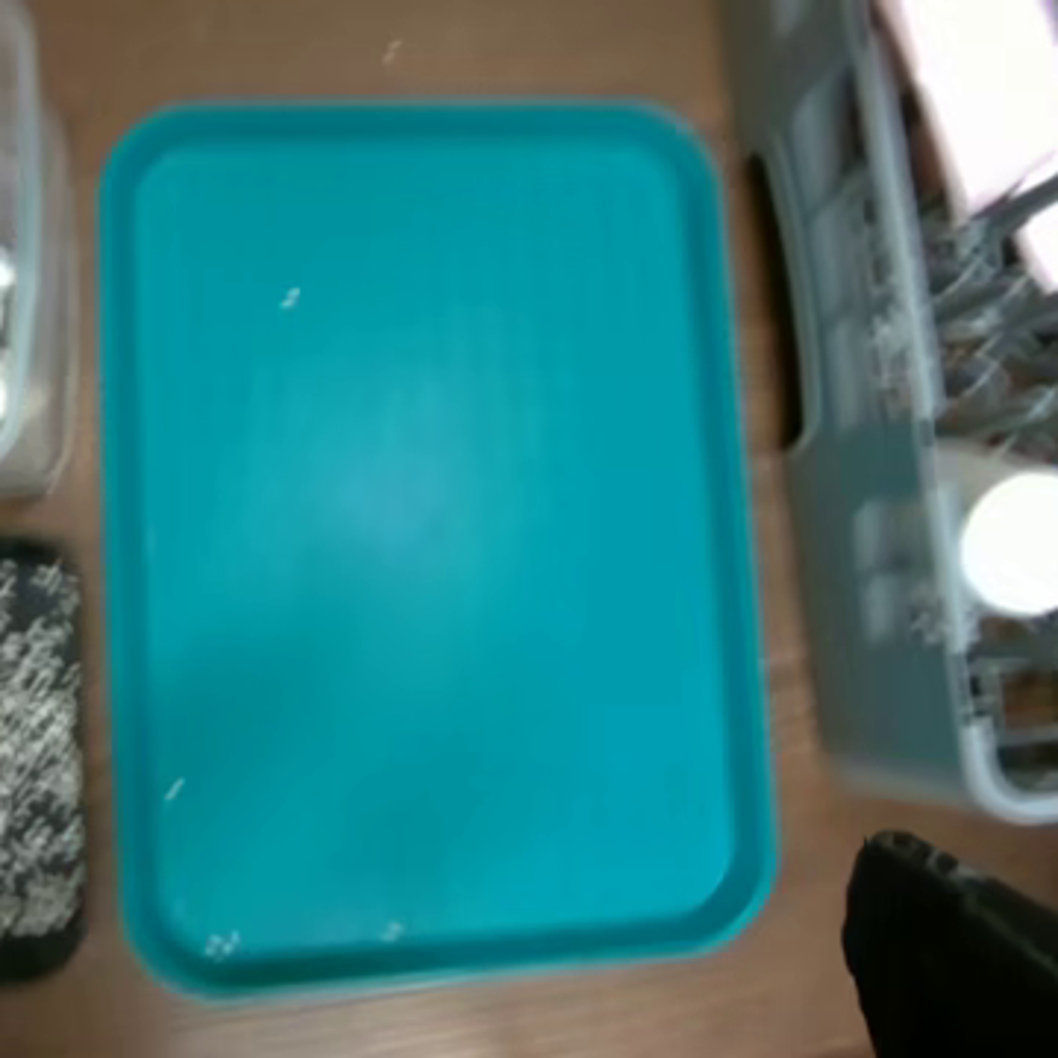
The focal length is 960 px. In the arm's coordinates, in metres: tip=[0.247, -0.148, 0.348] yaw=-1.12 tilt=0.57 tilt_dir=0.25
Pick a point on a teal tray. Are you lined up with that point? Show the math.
Teal tray: at (442, 777)
Going straight down, the gripper lands at: (294, 682)
Gap right in the picture ~ 0.071 m
Gap up in the picture ~ -0.044 m
Picture right, in the arm's axes = (cos(yaw), sin(yaw)) = (cos(-1.12), sin(-1.12)) = (0.436, -0.900)
Picture up, in the arm's axes = (-sin(yaw), cos(yaw)) = (0.900, 0.436)
Move = gap right * picture right + gap up * picture up = 0.071 * (0.436, -0.900) + (-0.044) * (0.900, 0.436) = (-0.009, -0.083) m
Target = tip + move = (0.247, -0.148) + (-0.009, -0.083) = (0.238, -0.231) m
Length of the move = sqrt((-0.009)**2 + (-0.083)**2) = 0.083 m
Lined up (within 0.02 m)? 0.083 >= 0.02, so no
